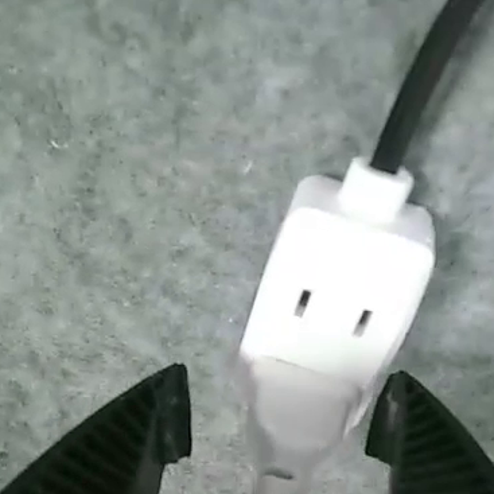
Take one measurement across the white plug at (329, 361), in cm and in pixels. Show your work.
True size ≈ 2.9 cm
Endpoints: (245, 328), (383, 383)
Apparent size = sqrt((383 - 245)^2 + (383 - 328)^2) = 149 px
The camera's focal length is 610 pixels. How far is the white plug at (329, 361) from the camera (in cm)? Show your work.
Depth = focal length * true size / apparent size = 610 * 2.9 / 149 = 11.9 cm
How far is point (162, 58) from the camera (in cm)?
11.5
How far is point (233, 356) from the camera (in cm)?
15.3
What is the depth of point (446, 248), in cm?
12.2
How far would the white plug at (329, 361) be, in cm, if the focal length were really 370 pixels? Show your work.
Depth = focal length * true size / apparent size = 370 * 2.9 / 149 = 7.2 cm
